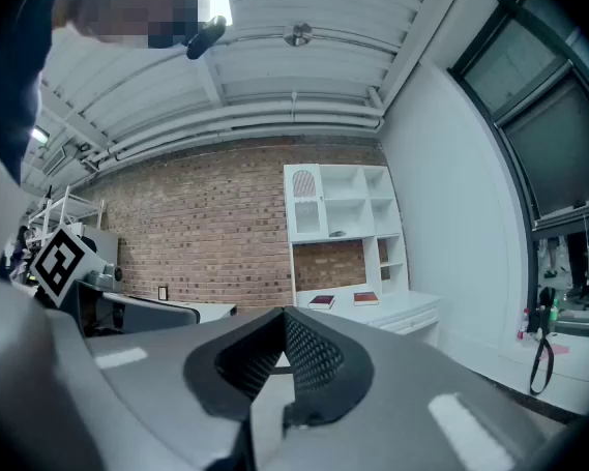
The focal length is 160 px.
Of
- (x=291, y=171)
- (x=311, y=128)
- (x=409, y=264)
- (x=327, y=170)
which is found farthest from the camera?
(x=311, y=128)

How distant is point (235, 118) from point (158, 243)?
5.161 feet

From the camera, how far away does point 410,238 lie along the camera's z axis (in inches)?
56.55

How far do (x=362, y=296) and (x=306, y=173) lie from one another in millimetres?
1082

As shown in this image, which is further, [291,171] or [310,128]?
[310,128]

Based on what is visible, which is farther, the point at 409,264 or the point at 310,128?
the point at 310,128

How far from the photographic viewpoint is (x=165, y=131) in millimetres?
1313

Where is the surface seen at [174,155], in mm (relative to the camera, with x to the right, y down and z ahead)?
(-1508, -1004, 1524)

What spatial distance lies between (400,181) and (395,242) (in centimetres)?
72.3

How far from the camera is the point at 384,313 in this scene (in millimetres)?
835

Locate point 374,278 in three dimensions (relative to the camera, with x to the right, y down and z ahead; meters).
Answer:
(0.682, 0.373, 1.250)

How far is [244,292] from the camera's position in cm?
136.5

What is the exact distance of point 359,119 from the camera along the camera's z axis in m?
1.390

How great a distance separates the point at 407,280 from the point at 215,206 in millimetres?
1927

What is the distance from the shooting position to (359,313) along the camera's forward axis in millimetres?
904

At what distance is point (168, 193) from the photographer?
1448mm

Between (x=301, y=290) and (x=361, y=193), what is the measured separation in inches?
41.02

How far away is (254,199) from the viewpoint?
1500 mm

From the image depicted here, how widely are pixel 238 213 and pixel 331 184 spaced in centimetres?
96.6

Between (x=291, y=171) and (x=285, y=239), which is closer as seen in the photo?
(x=291, y=171)

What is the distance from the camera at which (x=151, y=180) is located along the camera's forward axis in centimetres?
145.6

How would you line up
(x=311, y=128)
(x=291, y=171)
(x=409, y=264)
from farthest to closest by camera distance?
(x=311, y=128) > (x=409, y=264) > (x=291, y=171)

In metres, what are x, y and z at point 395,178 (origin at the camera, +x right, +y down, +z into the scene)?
(1.162, -0.636, 1.561)
